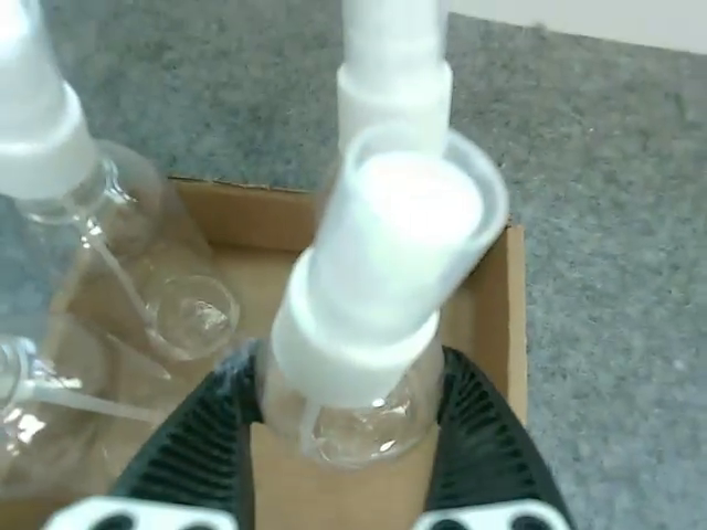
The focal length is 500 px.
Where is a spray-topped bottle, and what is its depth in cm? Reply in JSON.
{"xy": [393, 76], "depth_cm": 8.7}
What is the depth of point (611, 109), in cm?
24.9
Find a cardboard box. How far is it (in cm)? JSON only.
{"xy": [256, 229], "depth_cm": 20.1}
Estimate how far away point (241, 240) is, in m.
0.21
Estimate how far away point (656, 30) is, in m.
0.26
